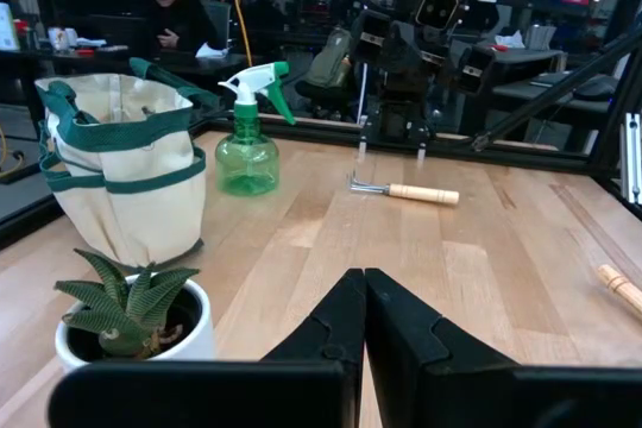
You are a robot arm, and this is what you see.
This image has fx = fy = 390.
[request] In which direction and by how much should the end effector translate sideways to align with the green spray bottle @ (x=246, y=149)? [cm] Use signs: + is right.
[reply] -11.3
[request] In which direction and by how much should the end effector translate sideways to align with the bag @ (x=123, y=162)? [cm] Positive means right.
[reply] -14.8
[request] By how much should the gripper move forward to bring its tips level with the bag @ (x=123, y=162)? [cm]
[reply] 15.9
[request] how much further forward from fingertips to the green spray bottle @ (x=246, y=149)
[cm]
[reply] 40.0
